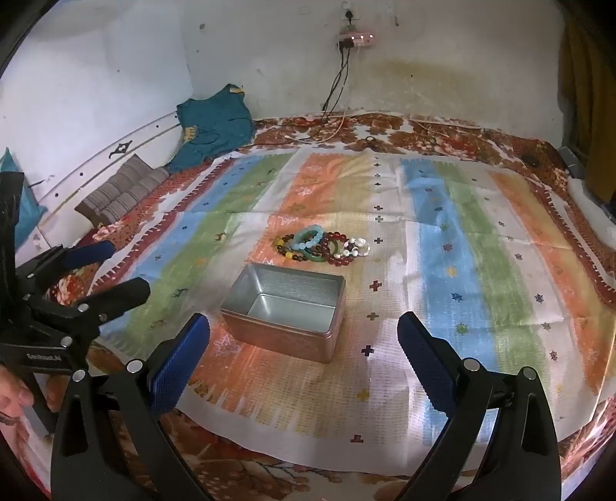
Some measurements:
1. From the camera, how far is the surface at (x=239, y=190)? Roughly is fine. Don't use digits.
sixty-five centimetres
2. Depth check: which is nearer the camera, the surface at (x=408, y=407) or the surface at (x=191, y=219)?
the surface at (x=408, y=407)
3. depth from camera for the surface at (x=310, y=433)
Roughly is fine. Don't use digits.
twenty centimetres
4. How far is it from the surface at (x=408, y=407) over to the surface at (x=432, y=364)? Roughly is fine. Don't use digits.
nineteen centimetres
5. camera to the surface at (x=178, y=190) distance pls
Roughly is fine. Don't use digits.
seventy-five centimetres
